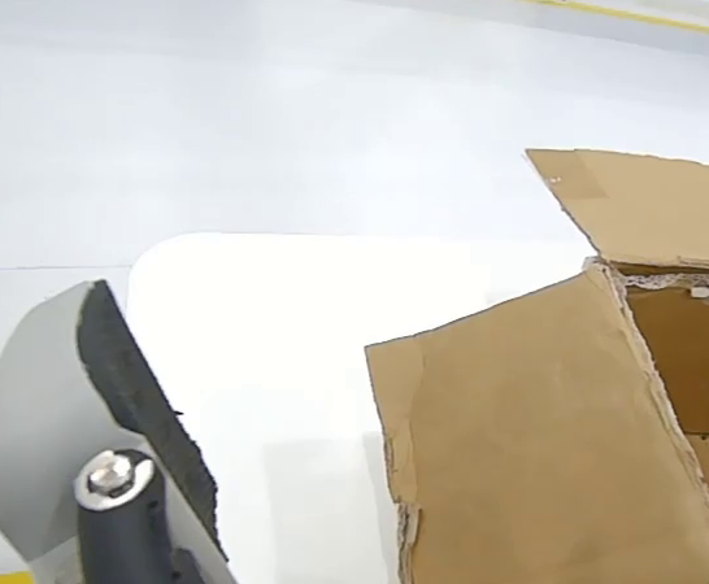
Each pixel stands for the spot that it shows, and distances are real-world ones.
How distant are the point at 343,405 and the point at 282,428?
0.040 metres

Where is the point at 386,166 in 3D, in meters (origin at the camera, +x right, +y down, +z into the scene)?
(0.088, -0.343, 1.725)

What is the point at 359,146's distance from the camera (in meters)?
1.771

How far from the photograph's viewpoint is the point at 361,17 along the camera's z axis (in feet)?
7.708

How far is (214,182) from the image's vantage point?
1.564 metres

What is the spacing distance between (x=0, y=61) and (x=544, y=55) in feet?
6.120

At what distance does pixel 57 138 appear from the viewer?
1579 mm

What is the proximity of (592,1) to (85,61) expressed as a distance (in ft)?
8.129

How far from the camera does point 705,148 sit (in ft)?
7.239

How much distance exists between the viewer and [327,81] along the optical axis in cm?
198.3

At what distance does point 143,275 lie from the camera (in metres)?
0.439

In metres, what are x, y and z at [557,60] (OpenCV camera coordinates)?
(0.824, -0.955, 2.458)

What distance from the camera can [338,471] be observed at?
0.360 metres

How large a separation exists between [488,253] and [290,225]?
1.028 m

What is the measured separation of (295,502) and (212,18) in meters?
2.082

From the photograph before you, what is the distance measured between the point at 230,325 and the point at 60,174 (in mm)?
1250

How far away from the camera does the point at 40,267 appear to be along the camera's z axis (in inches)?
51.26

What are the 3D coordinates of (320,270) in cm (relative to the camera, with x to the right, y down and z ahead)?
(-2.4, -1.5, 46.8)

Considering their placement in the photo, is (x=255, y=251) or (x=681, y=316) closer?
(x=681, y=316)
